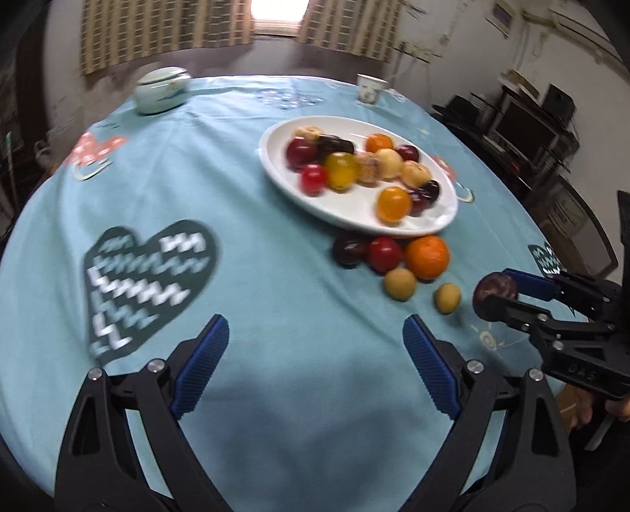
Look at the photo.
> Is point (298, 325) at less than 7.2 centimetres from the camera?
No.
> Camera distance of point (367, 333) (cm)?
17.4
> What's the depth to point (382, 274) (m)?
0.213
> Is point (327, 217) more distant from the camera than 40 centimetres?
No.
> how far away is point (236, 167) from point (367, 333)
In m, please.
0.237
